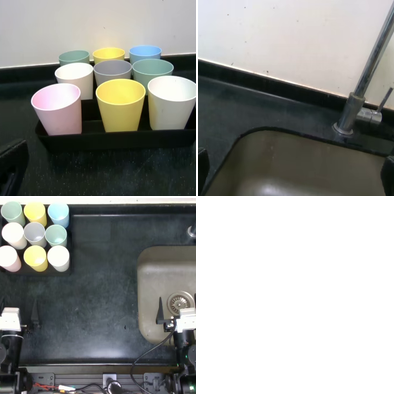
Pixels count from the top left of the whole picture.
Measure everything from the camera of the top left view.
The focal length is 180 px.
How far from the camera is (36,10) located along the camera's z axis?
47.6cm

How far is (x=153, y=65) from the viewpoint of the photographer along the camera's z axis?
0.398 m

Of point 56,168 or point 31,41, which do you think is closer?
point 56,168

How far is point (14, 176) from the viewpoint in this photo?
8.5 centimetres

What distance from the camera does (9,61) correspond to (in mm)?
551

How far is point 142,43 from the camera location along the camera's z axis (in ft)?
1.671

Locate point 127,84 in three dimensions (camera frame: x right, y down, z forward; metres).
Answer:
(0.052, -0.023, 0.311)

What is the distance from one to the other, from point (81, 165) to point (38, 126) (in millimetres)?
99

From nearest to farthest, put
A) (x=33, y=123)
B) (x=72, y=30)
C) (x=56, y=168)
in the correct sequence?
(x=56, y=168) < (x=33, y=123) < (x=72, y=30)

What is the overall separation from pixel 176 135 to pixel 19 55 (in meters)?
0.486

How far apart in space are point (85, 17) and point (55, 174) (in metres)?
0.399

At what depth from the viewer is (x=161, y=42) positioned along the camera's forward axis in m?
0.506

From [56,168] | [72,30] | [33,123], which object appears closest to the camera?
[56,168]

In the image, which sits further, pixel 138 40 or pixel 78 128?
pixel 138 40

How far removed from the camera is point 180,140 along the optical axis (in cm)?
28.2

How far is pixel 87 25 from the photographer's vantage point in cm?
49.2

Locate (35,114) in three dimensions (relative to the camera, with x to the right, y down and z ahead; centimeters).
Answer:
(-14.2, 3.8, 40.5)

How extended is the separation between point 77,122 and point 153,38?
0.351 meters

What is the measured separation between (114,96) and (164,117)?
93 millimetres

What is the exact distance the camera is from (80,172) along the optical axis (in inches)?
10.43

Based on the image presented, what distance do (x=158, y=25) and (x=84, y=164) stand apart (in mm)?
413

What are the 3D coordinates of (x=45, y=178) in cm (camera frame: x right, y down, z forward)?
(-7.7, 11.9, 26.2)

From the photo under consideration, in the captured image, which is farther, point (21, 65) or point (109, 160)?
point (21, 65)
